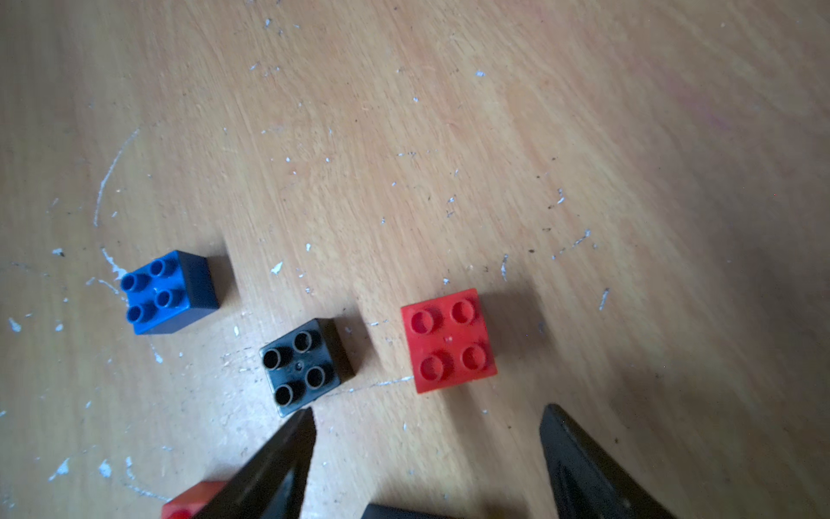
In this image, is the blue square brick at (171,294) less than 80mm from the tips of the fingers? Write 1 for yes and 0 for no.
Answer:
0
